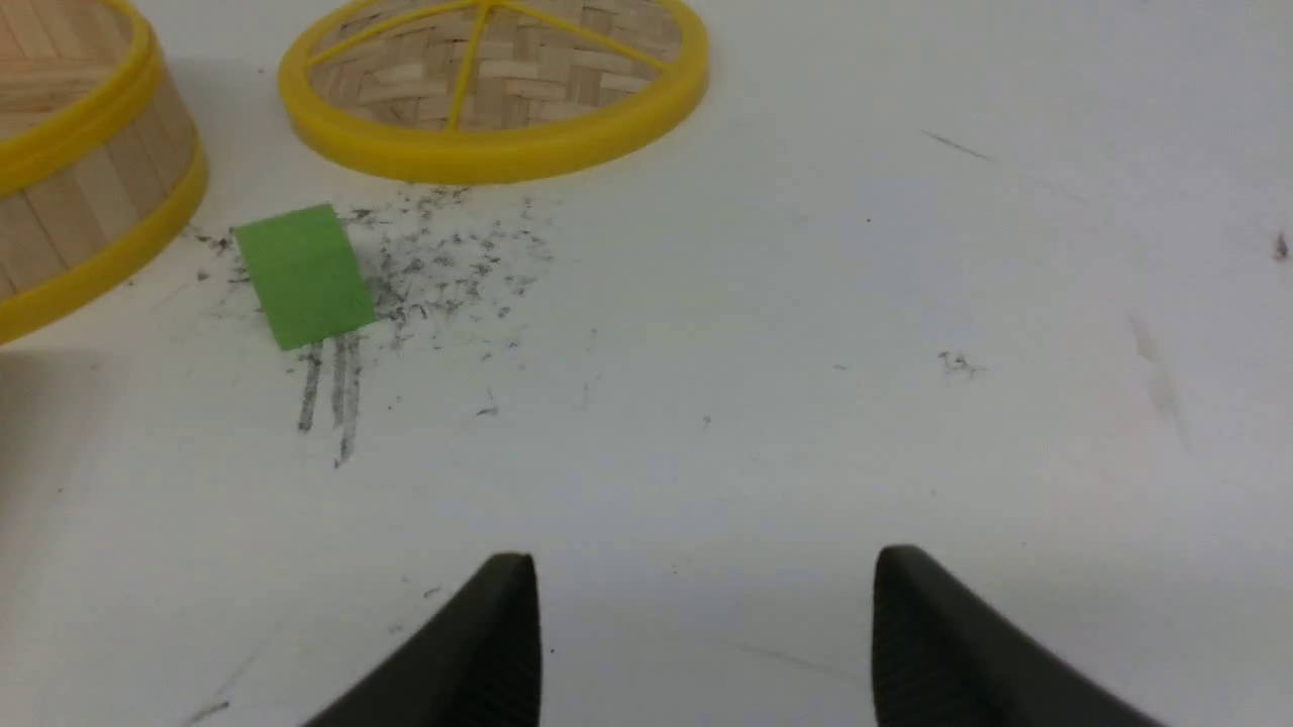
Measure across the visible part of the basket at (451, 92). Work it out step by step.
Physical size ≈ 20.7 cm
Edge pixels: (281, 91), (704, 91)
Apparent size = 704 - 281 = 423 px
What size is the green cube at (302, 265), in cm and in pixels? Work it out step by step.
Physical size ≈ 4.6 cm
Edge pixels: (283, 214), (329, 336)
Apparent size = √((329 - 283)² + (336 - 214)²) = 130 px
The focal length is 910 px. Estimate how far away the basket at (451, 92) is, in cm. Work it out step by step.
Distance = focal length × physical size / apparent size = 910 × 20.7 / 423 = 44.5 cm
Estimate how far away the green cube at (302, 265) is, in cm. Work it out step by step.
Distance = focal length × physical size / apparent size = 910 × 4.6 / 130 = 32.2 cm
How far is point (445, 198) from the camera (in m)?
0.406
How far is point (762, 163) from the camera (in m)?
0.419
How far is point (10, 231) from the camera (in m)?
0.325
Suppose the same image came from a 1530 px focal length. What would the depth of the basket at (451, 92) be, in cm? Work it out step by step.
Distance = focal length × physical size / apparent size = 1530 × 20.7 / 423 = 74.9 cm
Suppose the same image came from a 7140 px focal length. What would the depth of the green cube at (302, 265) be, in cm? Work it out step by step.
Distance = focal length × physical size / apparent size = 7140 × 4.6 / 130 = 252.6 cm
